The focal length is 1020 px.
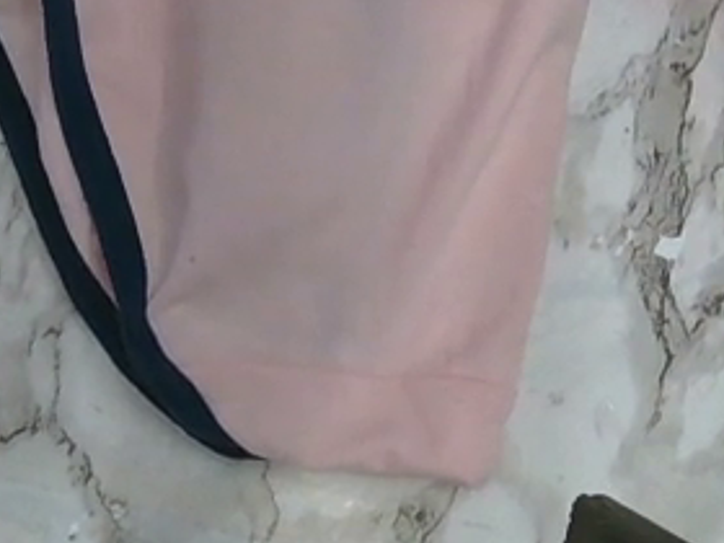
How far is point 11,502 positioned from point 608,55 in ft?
0.56

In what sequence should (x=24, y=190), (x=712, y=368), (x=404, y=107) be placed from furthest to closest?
(x=712, y=368)
(x=404, y=107)
(x=24, y=190)

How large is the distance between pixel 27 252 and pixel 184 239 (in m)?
0.03

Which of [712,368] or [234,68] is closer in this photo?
[234,68]

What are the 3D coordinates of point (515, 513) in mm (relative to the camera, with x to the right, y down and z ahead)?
(38, 60, 247)

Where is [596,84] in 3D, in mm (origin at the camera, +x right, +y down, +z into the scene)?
(54, -43, 246)

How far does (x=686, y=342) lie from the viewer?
25.7cm

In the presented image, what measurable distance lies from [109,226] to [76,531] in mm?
69

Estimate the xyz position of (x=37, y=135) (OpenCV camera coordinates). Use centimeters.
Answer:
(-6.8, -2.8, 21.1)

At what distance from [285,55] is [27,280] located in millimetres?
74

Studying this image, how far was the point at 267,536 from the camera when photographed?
230 millimetres

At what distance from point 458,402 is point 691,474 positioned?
0.07m

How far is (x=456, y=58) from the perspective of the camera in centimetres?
23.6

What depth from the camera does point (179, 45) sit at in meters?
0.22

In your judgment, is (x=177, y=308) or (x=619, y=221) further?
(x=619, y=221)

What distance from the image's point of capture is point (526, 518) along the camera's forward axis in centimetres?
24.8

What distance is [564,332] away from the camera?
0.25 metres

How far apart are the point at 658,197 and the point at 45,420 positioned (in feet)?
0.50

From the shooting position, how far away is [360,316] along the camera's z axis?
0.765ft

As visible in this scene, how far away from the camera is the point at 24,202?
21.2 cm

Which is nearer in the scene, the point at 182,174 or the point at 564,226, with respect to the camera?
the point at 182,174

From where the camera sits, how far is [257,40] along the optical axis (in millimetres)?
224

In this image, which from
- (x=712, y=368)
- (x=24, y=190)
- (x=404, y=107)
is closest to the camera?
(x=24, y=190)
